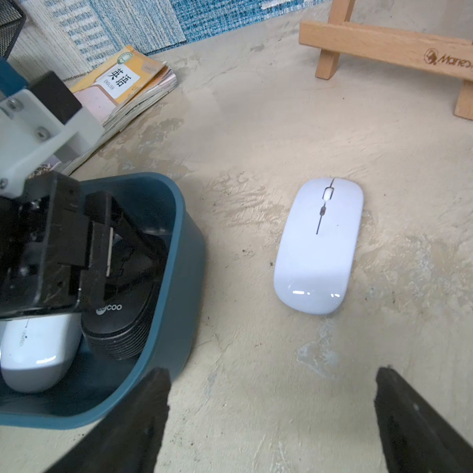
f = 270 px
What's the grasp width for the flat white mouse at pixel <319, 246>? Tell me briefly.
For the flat white mouse at pixel <319, 246>, the width is 57 millimeters.
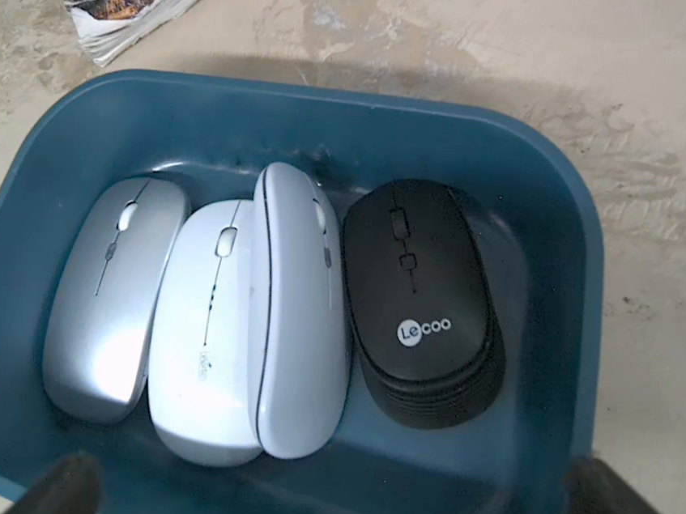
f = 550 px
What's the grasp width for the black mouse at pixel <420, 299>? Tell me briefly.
For the black mouse at pixel <420, 299>, the width is 57 millimeters.
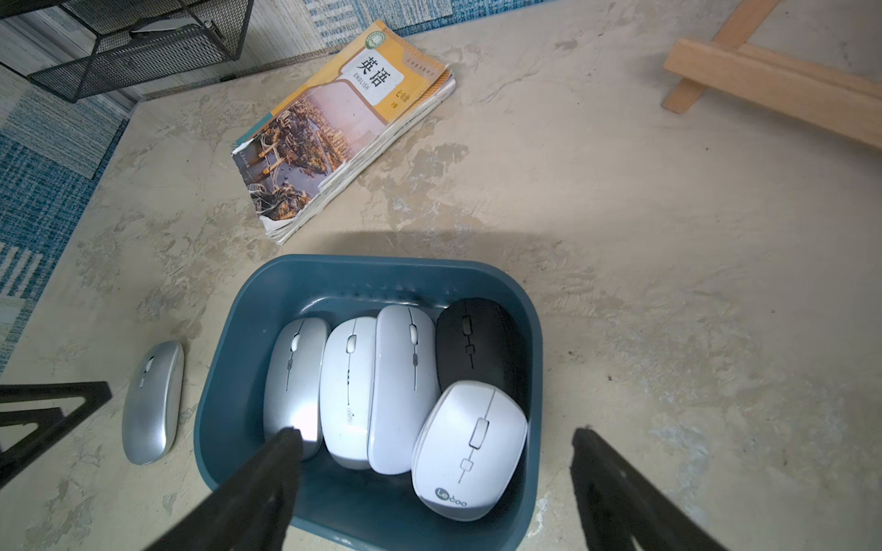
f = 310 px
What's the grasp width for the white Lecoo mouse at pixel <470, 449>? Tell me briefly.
For the white Lecoo mouse at pixel <470, 449>, the width is 58 millimeters.
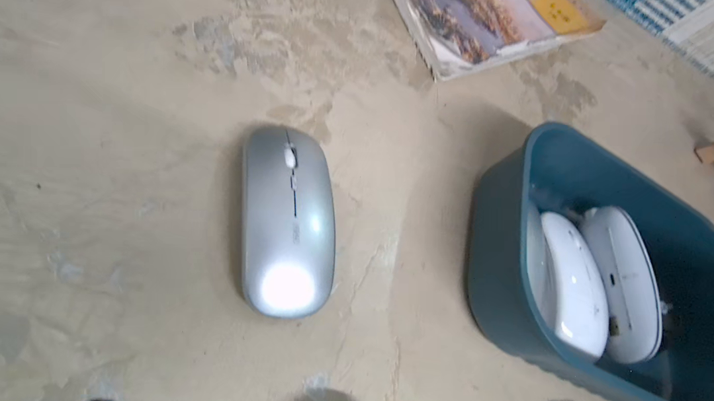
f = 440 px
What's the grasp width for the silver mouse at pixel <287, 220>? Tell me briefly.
For the silver mouse at pixel <287, 220>, the width is 53 millimeters.
